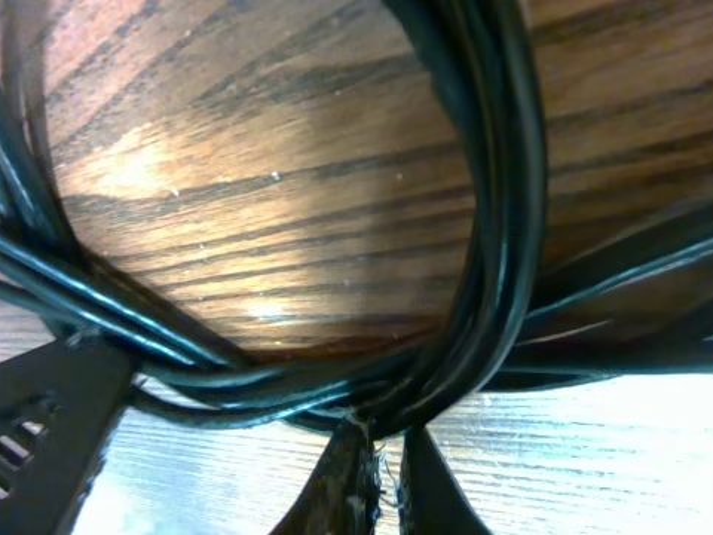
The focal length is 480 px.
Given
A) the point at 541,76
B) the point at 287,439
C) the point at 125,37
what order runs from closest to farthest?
the point at 541,76 → the point at 125,37 → the point at 287,439

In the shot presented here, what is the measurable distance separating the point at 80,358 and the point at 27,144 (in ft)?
0.151

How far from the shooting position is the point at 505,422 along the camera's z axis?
92 millimetres

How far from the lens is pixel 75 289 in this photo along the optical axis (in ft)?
0.382

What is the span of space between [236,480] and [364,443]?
0.344 ft

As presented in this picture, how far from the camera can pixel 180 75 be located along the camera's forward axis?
76mm

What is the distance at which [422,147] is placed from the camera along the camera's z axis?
0.215ft

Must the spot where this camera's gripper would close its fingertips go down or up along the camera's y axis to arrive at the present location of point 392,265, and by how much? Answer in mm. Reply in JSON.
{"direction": "up", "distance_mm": 35}

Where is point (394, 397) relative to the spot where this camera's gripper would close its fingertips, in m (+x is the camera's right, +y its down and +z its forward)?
(-0.001, -0.010, -0.003)

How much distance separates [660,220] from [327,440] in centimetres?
9.6

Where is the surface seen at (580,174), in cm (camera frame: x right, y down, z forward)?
(2.8, -1.2, 5.8)

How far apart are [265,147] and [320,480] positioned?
50mm

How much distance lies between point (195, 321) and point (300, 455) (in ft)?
0.162

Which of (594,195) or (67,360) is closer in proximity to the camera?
(594,195)

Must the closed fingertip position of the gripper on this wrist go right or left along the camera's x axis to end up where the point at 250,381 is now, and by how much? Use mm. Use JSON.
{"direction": "left", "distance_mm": 32}

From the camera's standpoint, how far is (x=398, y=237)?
0.251 feet

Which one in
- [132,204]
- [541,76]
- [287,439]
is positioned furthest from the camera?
[287,439]

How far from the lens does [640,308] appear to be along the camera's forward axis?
6.6 centimetres

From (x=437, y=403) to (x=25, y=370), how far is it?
85mm

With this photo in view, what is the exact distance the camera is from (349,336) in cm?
9.6

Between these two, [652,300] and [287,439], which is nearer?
[652,300]

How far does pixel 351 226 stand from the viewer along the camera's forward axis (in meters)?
0.079

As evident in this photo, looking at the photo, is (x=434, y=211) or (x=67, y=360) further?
(x=67, y=360)

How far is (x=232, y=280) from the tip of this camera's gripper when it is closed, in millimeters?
47

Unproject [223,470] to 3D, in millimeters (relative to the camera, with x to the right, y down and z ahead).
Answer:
(-44, 68, 166)

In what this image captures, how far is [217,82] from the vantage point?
0.074 metres

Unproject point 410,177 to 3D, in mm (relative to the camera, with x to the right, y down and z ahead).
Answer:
(8, -13, 69)
